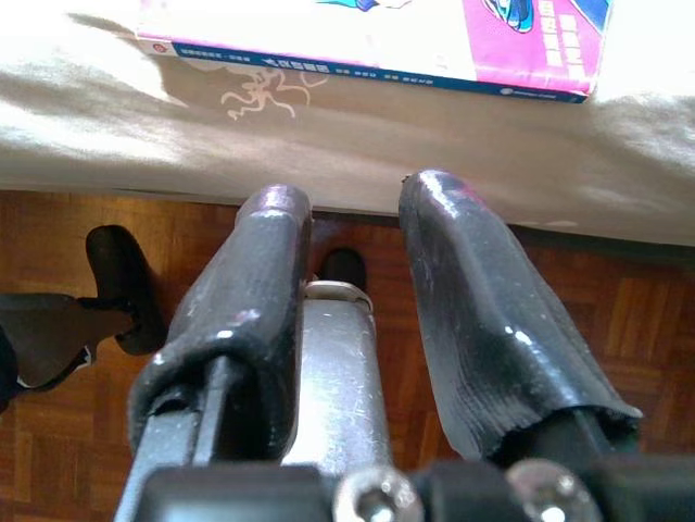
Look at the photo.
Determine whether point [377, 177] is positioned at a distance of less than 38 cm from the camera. Yes
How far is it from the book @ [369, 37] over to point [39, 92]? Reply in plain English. The actual distance between the book @ [369, 37] and point [39, 92] is close to 18.6 cm.
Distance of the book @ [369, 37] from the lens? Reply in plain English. The book @ [369, 37] is at a depth of 21.1 cm.
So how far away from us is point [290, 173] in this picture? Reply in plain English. The estimated depth of point [290, 173] from the camera is 26.0 cm.
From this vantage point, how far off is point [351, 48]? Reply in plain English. Point [351, 48] is at a depth of 21.3 cm.
